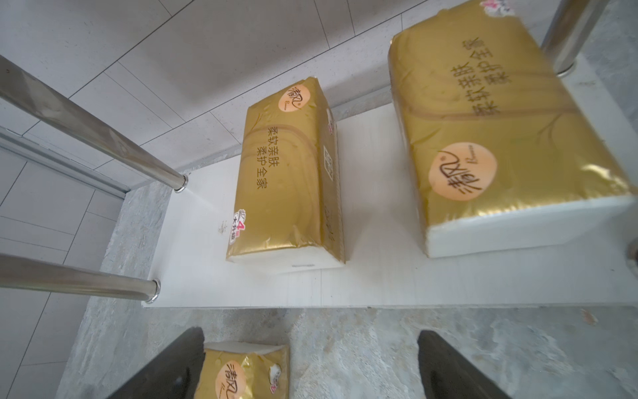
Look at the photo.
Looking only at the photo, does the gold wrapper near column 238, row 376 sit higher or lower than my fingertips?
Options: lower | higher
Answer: lower
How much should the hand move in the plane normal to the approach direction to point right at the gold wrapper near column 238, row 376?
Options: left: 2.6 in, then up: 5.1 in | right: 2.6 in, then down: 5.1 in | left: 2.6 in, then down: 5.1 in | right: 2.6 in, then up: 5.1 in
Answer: left: 2.6 in, then down: 5.1 in
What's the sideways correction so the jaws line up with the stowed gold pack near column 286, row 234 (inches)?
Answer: left: 0.7 in
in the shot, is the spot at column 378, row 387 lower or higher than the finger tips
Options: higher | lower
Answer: lower
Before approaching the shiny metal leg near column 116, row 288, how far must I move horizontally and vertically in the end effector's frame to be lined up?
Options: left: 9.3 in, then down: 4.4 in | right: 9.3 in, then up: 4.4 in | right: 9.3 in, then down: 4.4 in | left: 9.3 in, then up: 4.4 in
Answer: left: 9.3 in, then down: 4.4 in
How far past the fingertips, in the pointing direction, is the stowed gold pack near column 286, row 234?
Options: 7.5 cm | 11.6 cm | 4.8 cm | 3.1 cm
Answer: 7.5 cm
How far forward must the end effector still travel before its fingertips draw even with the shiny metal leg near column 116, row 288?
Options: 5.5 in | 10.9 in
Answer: 5.5 in
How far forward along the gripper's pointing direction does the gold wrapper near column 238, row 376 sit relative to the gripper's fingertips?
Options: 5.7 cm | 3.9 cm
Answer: 5.7 cm
